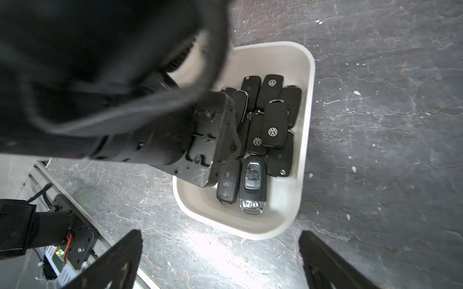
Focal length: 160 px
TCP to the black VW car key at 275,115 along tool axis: 16.6 centimetres.
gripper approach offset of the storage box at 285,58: 21.4 centimetres.
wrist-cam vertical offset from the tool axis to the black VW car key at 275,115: Up: 1.8 centimetres.
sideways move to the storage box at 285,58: Right: 9.3 centimetres.
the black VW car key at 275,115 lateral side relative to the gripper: Right.
